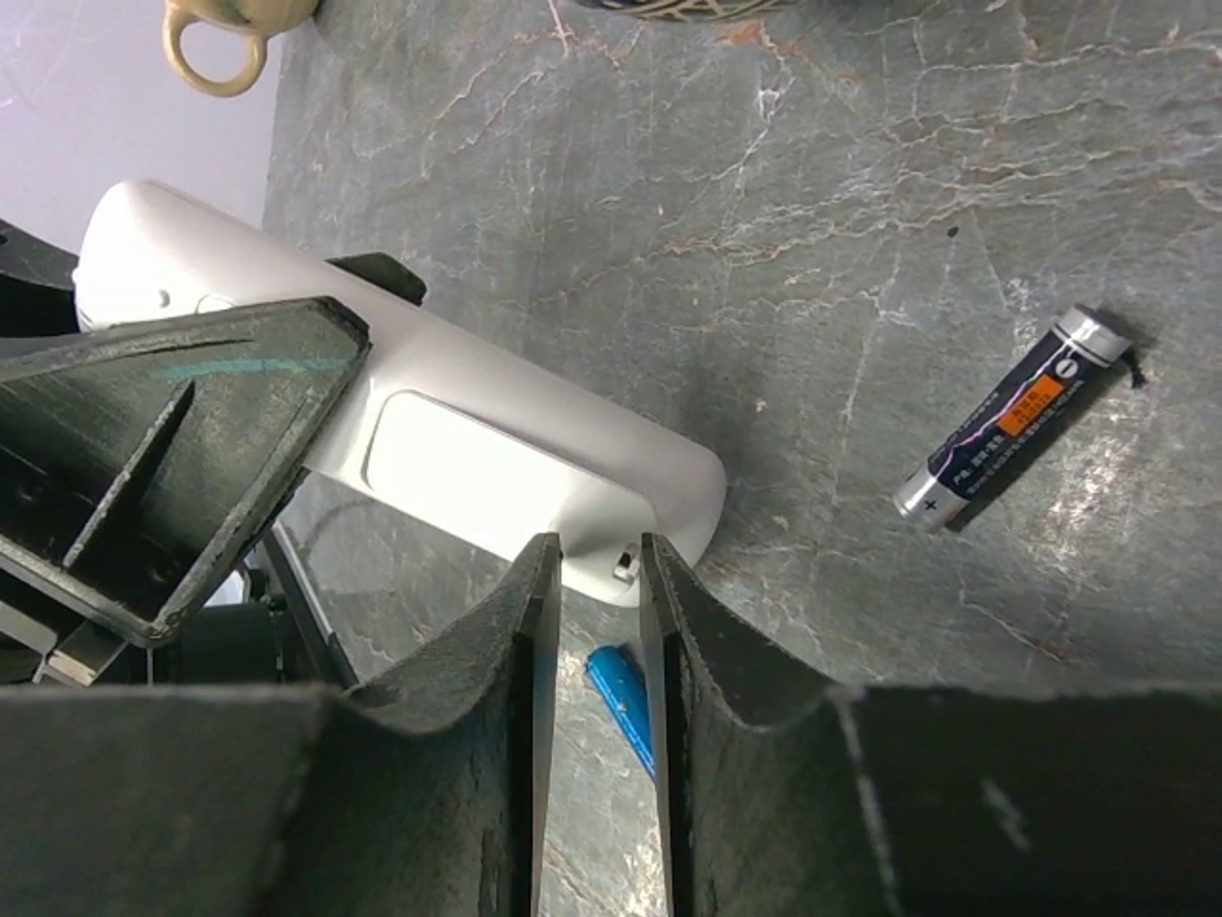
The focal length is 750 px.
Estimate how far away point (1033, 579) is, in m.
0.119
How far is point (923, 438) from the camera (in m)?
0.135
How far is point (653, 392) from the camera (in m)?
0.195
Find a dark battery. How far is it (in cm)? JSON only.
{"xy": [1079, 348], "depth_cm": 10.7}
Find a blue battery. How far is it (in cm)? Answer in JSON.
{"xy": [617, 679], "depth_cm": 19.4}
